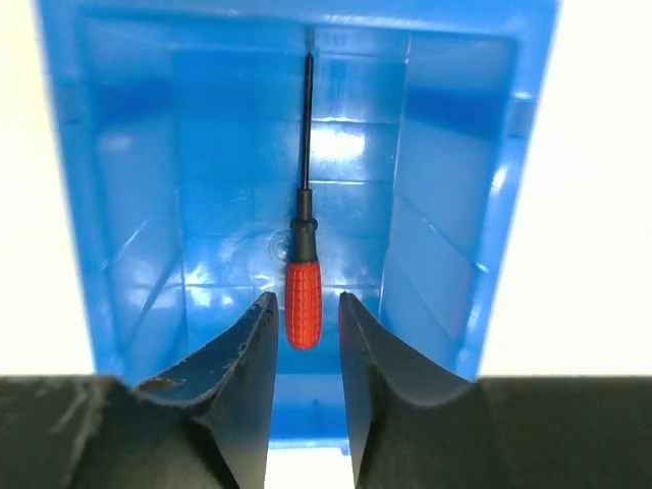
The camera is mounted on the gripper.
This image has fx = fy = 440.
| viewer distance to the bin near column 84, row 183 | 135 mm |
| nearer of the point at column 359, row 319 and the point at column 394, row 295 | The point at column 359, row 319 |
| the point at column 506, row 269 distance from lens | 291 mm |
